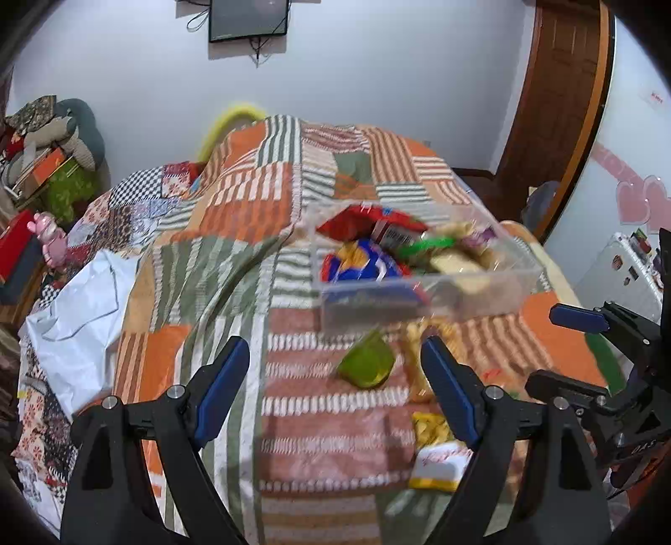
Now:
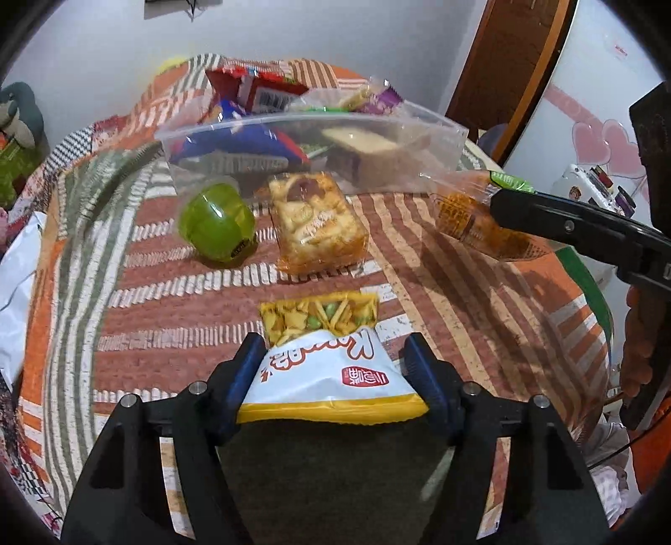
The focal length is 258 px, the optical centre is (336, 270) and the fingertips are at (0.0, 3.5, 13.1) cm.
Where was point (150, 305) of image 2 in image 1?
[309, 418]
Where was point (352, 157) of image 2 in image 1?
[457, 291]
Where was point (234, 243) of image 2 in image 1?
[381, 376]
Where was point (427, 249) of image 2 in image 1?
[502, 369]
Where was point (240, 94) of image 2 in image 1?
[374, 232]
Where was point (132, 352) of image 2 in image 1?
[302, 454]
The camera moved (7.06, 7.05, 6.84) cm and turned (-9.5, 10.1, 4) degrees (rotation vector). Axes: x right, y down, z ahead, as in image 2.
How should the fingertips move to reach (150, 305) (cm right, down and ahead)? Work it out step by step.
Match in image 1: (309, 418)
Lens distortion: too large to triangulate
Estimated depth ≈ 13.5 cm
Right of the camera ≈ -12.1 cm
Down from the camera ≈ 2.3 cm
From the fingertips = (right, down, depth) - fingertips = (-12.1, 2.3, 13.5) - (0.0, 3.5, 13.1) = (-12.1, -1.2, 0.4) cm
Would the fingertips close on that exact spot? no
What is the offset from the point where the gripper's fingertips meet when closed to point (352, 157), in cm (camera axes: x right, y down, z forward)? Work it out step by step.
Match in image 1: (457, 291)
Lens distortion: too large to triangulate
Estimated depth ≈ 19.1 cm
Right of the camera ≈ 1.3 cm
Down from the camera ≈ -9.0 cm
From the fingertips = (right, down, depth) - fingertips = (1.3, -9.0, 19.1) - (0.0, 3.5, 13.1) = (1.3, -12.5, 6.0) cm
Would the fingertips close on that exact spot? no
